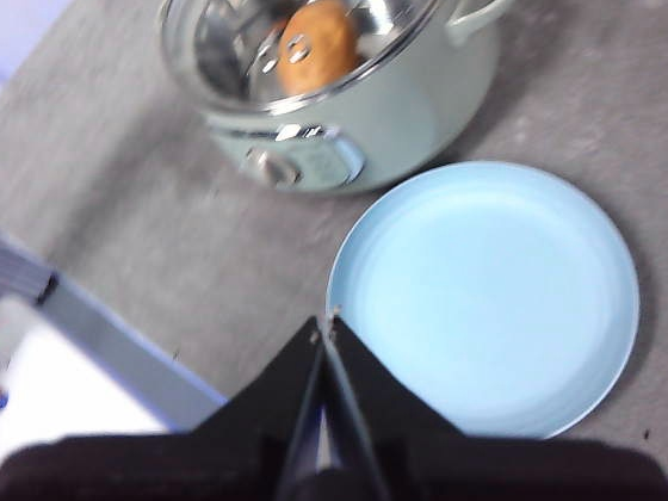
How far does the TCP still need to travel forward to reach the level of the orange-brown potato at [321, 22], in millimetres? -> 324 millimetres
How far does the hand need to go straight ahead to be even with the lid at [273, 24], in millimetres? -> 413 millimetres
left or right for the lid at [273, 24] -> left
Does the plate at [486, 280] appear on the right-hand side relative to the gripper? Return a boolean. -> true
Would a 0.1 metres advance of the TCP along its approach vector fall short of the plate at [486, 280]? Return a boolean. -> true
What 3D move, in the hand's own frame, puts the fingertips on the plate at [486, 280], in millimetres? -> right: 114 millimetres, down: 101 millimetres, forward: 223 millimetres
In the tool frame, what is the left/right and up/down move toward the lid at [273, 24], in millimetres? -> left: 45 millimetres, up: 66 millimetres
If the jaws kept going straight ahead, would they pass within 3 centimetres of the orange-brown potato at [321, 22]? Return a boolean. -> false
